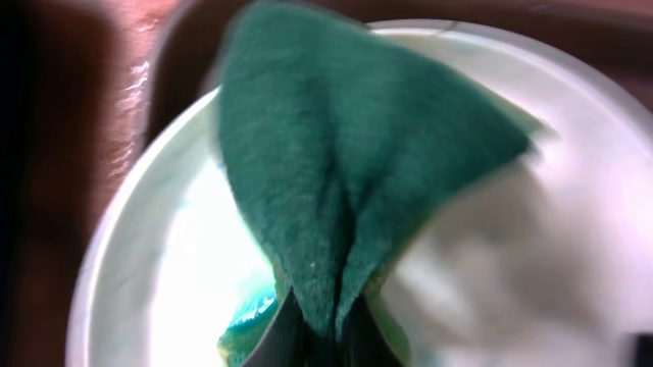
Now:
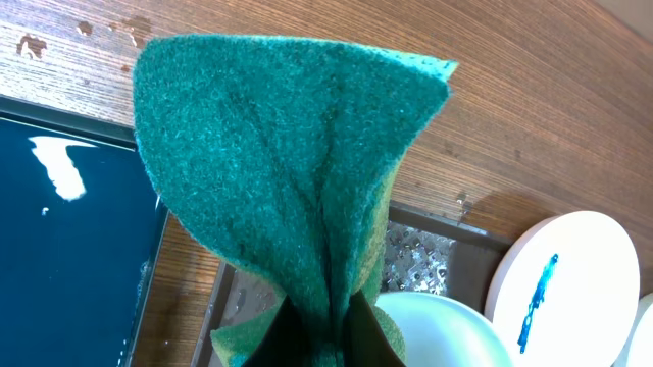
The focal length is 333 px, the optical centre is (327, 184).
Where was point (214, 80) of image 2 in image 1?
moved
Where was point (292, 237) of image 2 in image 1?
moved
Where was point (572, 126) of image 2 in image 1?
out of view
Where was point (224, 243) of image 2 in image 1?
moved
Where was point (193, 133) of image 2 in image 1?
moved
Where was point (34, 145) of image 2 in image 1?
out of view
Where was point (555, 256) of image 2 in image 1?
out of view
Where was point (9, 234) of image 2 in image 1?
out of view
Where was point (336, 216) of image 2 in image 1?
moved
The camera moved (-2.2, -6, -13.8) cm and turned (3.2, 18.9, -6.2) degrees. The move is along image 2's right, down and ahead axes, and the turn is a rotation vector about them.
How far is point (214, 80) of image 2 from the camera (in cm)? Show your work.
Same point in image 1: it moved, so can't triangulate
Depth ~ 8.9 cm
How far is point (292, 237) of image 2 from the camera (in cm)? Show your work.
Same point in image 1: it moved, so can't triangulate
Depth ~ 8.6 cm
